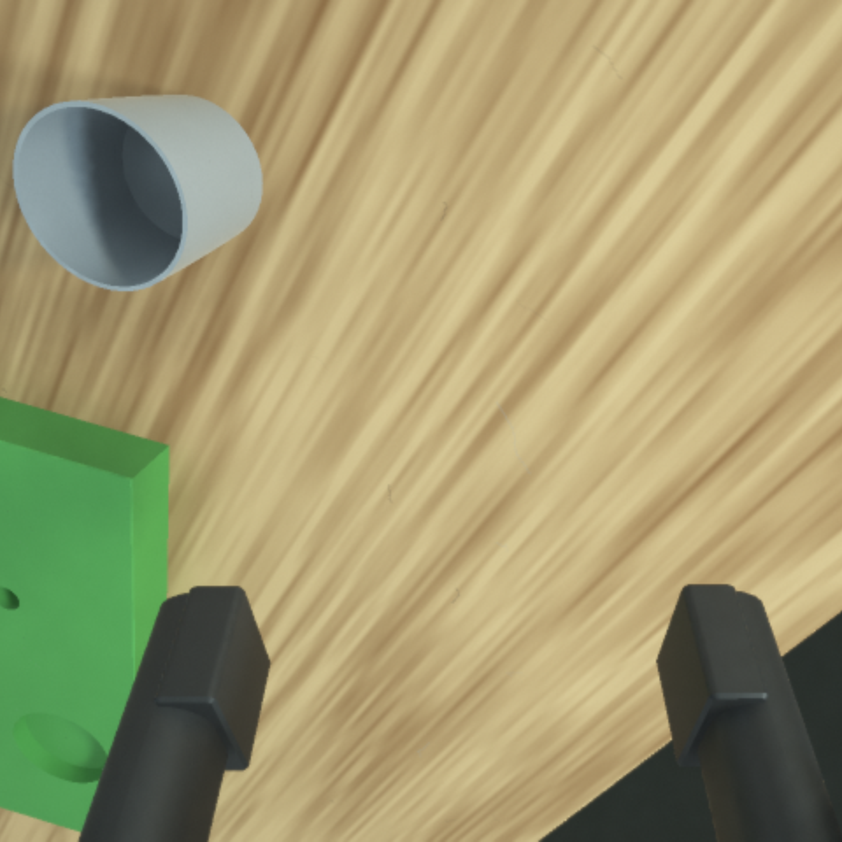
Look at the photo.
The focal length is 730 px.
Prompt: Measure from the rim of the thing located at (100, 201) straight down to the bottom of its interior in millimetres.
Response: approximately 35 mm

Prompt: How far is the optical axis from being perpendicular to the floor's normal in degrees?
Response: approximately 59°

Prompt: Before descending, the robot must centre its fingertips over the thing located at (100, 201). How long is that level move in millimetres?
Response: approximately 101 mm

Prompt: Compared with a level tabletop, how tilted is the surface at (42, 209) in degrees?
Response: approximately 89°

